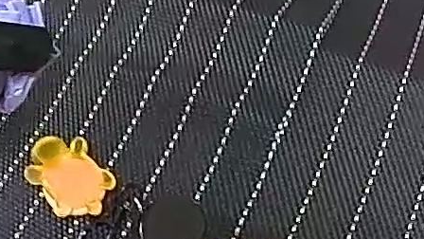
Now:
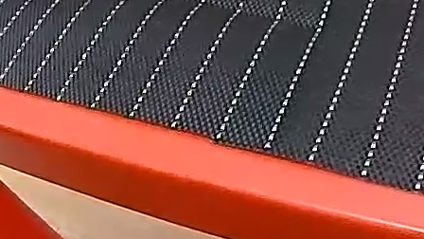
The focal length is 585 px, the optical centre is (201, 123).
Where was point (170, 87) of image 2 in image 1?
out of view
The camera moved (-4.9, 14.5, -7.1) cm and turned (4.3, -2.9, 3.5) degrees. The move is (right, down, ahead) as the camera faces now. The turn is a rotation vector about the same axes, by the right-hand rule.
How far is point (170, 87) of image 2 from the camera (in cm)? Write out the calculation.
Match in image 1: out of view, so can't triangulate
Depth ≈ 24.6 cm
